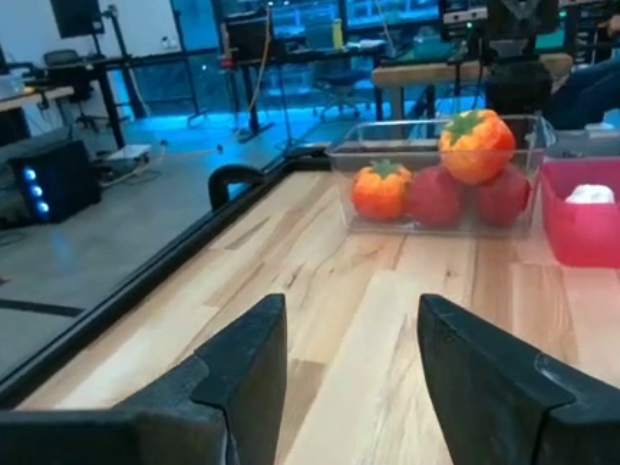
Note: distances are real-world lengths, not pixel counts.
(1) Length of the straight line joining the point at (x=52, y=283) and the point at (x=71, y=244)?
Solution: 1.7 feet
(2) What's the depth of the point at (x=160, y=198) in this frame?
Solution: 11.6 feet
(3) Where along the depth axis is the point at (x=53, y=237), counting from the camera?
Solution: 10.1 feet
